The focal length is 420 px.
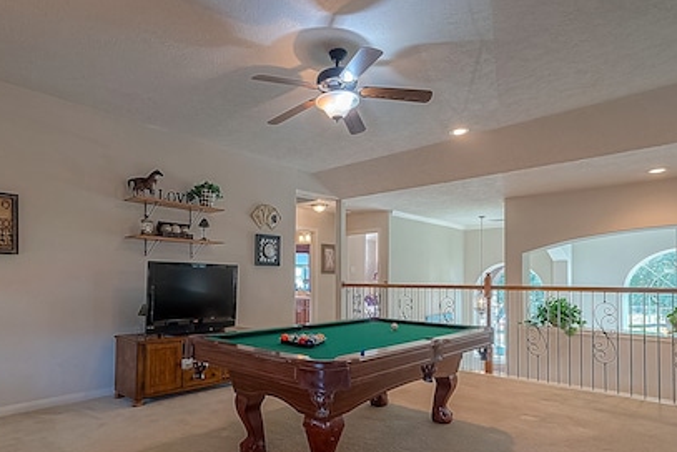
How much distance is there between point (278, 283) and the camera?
5338 mm

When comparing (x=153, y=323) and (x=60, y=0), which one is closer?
(x=60, y=0)

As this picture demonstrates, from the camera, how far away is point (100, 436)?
2.63 metres

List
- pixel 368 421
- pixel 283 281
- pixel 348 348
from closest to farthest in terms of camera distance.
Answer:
pixel 348 348, pixel 368 421, pixel 283 281

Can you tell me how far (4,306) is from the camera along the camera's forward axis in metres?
3.05

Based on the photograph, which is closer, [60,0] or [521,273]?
[60,0]

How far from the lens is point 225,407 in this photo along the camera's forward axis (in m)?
3.36

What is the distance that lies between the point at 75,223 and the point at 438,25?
10.6 ft

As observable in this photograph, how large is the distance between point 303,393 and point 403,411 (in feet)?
5.44

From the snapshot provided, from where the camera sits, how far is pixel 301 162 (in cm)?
551

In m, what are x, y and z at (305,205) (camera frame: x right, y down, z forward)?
(-0.62, -0.31, 7.30)

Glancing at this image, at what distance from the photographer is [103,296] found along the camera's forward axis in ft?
12.1

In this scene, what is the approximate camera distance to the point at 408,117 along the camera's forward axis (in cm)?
415

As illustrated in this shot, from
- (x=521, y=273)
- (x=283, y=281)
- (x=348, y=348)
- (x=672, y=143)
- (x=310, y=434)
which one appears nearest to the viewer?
(x=310, y=434)

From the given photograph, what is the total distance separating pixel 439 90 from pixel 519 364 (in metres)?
4.65

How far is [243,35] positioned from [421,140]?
2.61 meters

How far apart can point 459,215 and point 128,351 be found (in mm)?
6597

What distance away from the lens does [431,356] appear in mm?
2491

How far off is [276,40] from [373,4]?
0.66 m

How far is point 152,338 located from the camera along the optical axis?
3.52 meters

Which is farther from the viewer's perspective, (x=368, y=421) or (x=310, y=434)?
(x=368, y=421)

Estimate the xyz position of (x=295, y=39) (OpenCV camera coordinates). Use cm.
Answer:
(-29, -115, 278)

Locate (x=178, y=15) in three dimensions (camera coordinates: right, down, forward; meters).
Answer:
(-0.93, -1.19, 2.49)
